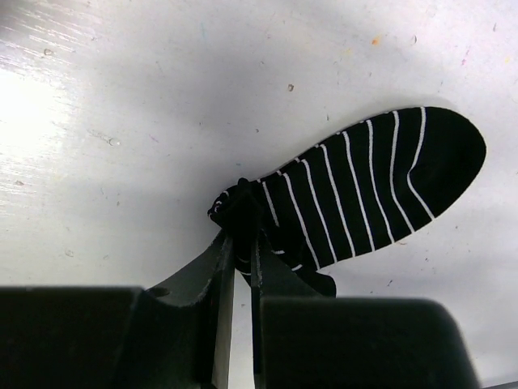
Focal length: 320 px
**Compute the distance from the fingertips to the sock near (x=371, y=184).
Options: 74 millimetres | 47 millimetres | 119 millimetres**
74 millimetres

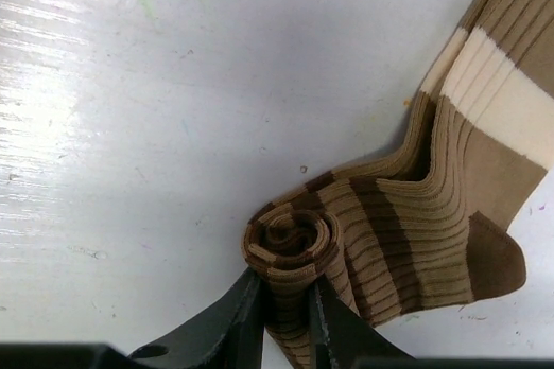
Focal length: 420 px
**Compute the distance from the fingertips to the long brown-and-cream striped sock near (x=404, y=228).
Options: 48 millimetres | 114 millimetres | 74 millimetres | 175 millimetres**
48 millimetres

